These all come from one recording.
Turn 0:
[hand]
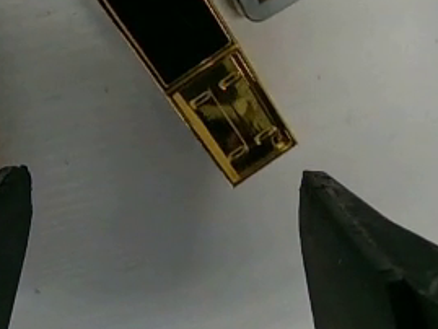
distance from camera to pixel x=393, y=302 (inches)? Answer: 3.3 inches
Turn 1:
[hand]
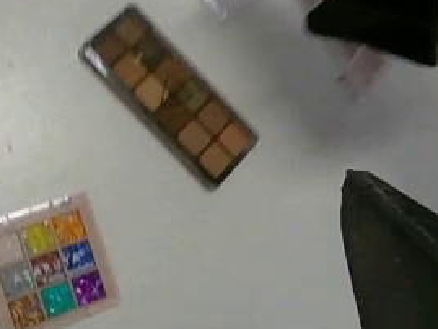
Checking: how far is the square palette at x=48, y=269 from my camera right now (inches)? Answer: 14.9 inches
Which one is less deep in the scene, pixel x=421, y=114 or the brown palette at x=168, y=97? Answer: the brown palette at x=168, y=97
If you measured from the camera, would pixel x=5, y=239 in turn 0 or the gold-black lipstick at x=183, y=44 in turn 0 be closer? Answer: pixel x=5, y=239 in turn 0
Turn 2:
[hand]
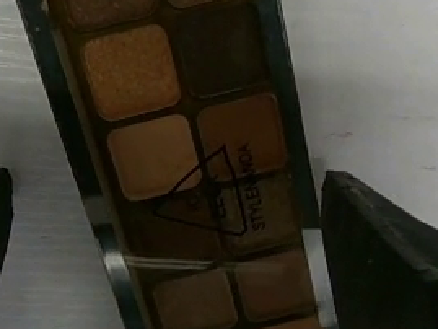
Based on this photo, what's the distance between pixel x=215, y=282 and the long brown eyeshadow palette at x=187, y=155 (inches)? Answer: 1.4 inches
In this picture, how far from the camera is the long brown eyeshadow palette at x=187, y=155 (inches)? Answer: 5.8 inches
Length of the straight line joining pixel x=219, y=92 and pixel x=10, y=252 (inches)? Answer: 2.6 inches
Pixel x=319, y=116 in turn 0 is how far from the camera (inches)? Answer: 8.0 inches
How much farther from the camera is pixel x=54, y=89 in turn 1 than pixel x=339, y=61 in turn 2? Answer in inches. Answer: 10.1 inches
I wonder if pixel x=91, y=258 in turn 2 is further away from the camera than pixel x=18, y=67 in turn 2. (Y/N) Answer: Y
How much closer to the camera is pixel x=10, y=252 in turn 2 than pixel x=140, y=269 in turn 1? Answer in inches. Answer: 9.9 inches
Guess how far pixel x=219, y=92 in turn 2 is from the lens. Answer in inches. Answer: 5.6 inches
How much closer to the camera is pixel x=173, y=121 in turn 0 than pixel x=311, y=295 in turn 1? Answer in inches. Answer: 10.5 inches
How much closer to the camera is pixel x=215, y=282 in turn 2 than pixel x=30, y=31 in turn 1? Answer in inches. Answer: 9.5 inches
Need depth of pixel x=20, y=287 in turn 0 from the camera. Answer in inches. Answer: 7.9 inches
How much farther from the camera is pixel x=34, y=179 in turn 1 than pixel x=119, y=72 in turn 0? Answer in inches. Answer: 8.5 inches
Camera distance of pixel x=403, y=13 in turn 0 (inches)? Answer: 7.6 inches
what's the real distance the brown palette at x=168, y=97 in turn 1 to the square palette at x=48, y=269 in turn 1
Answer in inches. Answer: 5.4 inches
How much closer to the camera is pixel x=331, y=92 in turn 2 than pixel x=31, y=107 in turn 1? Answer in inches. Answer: 9.7 inches
